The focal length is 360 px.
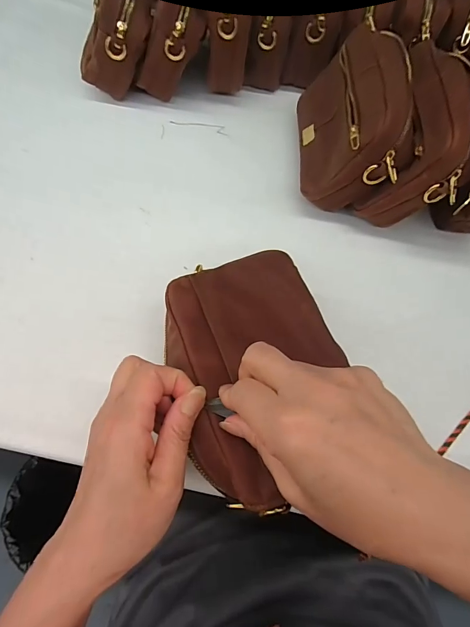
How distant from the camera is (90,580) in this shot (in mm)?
189

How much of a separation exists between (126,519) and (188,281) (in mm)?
173

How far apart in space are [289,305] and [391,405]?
0.399 ft

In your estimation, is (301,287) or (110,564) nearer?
(110,564)

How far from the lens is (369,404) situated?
173 millimetres

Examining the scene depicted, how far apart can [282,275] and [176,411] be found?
0.472ft

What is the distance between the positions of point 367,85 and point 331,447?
0.36m

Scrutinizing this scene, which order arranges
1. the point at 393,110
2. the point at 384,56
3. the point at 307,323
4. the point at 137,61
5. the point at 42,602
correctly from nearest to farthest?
the point at 42,602
the point at 307,323
the point at 393,110
the point at 384,56
the point at 137,61

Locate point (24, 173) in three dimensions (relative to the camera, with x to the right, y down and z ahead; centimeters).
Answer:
(-25.4, -16.9, 42.9)

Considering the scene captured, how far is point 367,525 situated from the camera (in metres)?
0.15

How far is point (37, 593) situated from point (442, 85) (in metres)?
0.50

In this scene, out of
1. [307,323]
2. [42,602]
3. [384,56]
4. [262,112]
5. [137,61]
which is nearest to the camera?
[42,602]

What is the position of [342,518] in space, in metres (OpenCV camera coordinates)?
(0.047, 0.090, 0.156)

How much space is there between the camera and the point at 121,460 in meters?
0.19

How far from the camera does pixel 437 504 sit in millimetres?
152

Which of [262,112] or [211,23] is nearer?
[211,23]

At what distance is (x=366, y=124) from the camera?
33.3cm

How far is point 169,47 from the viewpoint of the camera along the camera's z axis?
0.42 metres

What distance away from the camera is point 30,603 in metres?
0.19

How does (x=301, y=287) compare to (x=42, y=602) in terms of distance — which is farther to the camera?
(x=301, y=287)

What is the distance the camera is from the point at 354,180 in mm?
359

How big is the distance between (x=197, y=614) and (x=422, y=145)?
0.50 meters

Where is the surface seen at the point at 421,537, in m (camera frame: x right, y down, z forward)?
(0.078, 0.093, 0.149)
